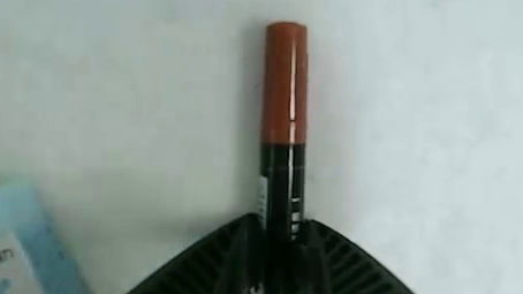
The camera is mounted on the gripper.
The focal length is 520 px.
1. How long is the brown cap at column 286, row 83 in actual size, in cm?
Around 2.9 cm.
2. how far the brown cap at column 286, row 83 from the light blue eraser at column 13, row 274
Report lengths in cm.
Around 7.5 cm.
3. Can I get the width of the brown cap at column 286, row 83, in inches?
Around 0.4 in.
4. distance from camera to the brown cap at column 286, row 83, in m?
Around 0.125 m.
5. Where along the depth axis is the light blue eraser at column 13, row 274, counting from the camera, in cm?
Around 11.6 cm.
